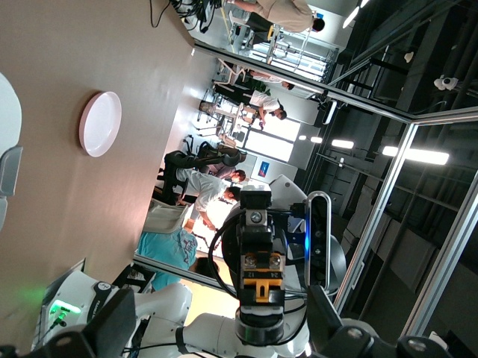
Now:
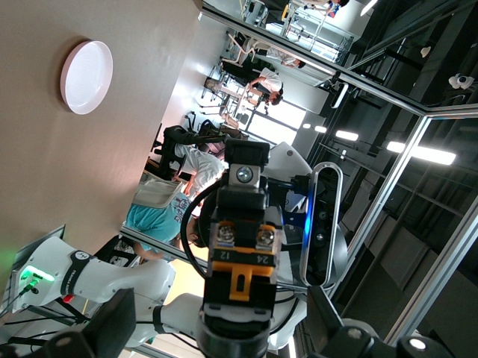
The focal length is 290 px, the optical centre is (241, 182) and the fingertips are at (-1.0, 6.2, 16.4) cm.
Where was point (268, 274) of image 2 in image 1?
[279, 283]
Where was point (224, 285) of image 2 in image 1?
[252, 293]
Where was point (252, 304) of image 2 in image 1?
[271, 304]
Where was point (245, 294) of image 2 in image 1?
[265, 297]
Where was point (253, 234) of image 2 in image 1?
[267, 259]
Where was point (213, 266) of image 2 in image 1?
[244, 282]
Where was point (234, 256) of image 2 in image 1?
[256, 274]
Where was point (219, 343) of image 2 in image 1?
[251, 331]
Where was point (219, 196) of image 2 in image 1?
[242, 235]
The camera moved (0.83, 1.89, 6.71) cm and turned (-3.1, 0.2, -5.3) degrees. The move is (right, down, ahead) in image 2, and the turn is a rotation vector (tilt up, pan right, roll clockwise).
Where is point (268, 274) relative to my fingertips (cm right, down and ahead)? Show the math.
Same point in image 1: (279, 283)
Lens distortion: small
Corrected for the turn = (279, 283) rotated by (3.1, -0.2, 5.3) degrees = (269, 269)
Parallax in y = 269 - 274 = -5 px, too small to triangulate
Depth by eye: about 16.5 cm
Right of the camera = (x - centre x) * depth / focal length = (268 - 241) * 16.5 / 290 = 1.5 cm
Down from the camera = (y - centre y) * depth / focal length = (274 - 182) * 16.5 / 290 = 5.2 cm
From the fingertips = (right, down, depth) - fingertips = (1.5, 5.2, 16.5) - (-1.0, 6.2, 16.4) = (2.5, -1.0, 0.1) cm
If I closed now, would that point be between the fingertips? maybe
